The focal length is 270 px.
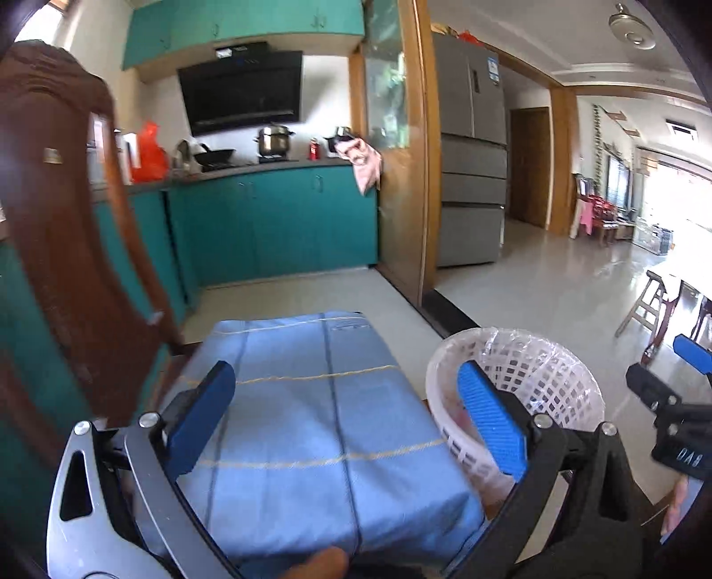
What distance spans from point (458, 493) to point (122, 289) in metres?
0.49

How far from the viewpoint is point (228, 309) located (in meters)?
1.44

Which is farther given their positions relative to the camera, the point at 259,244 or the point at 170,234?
the point at 259,244

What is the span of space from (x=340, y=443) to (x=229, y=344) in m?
0.28

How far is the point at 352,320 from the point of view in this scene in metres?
0.52

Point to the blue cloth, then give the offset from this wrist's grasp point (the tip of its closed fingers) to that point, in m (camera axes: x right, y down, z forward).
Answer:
[312,423], offset (-0.040, 0.132, 0.174)

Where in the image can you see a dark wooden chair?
[67,223]

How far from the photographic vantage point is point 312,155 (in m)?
1.90

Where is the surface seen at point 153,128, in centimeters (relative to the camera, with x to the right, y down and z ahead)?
(-89.1, -74.2, 87.5)

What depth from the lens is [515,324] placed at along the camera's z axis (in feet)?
4.07

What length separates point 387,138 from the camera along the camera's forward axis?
1468mm

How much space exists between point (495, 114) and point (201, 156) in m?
2.10

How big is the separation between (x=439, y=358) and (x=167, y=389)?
16.35 inches

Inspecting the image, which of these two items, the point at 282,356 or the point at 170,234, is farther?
the point at 170,234

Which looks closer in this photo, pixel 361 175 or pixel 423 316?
pixel 423 316

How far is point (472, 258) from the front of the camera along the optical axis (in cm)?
191.1

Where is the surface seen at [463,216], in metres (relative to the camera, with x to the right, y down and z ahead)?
(0.822, -0.498, 1.743)

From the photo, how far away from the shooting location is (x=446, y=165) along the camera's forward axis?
1576 millimetres

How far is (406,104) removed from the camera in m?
1.16
